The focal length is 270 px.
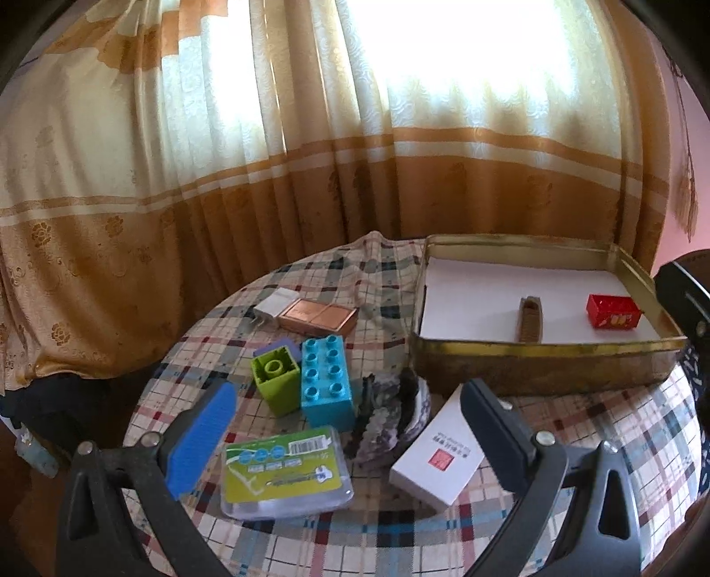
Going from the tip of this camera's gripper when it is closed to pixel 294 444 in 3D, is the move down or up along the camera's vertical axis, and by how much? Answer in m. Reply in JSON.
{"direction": "down", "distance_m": 0.050}

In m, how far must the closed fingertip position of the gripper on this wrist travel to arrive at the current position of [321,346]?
0.075

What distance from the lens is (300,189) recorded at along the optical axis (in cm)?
67.3

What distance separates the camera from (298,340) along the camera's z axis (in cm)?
27.0

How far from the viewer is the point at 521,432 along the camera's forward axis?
6.4cm

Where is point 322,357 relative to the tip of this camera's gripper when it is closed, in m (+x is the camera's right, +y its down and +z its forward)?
(-0.017, 0.004, 0.062)

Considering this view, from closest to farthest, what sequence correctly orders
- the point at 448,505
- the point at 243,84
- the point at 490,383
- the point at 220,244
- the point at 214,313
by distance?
the point at 448,505 → the point at 490,383 → the point at 214,313 → the point at 243,84 → the point at 220,244

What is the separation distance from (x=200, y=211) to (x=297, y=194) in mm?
567

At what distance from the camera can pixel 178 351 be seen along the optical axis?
10.32 inches

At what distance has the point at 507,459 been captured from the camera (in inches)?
2.44

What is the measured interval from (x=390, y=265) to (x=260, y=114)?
63.0 cm

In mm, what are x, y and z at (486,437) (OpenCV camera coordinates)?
(48, 46, 77)

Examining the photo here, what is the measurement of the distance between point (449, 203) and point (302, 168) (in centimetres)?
37.2

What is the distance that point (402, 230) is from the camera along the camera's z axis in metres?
0.615

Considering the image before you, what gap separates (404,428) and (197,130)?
3.681 feet

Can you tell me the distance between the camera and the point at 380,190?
0.598m

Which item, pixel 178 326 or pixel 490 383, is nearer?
pixel 490 383

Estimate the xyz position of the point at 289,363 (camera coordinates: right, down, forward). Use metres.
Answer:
(-0.042, 0.044, 0.195)

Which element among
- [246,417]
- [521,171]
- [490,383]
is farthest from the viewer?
[521,171]

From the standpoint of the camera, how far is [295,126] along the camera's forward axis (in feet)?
1.839

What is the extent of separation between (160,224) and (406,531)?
4.126 feet

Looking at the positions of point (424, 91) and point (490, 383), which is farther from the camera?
point (424, 91)

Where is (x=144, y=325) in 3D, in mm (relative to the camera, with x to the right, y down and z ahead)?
(-811, 87, 865)

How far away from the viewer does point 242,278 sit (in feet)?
3.458

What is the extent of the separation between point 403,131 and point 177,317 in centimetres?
111.9

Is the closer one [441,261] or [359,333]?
[359,333]

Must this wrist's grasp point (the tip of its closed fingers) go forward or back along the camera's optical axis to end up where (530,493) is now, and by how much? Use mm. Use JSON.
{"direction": "back", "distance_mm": 88}
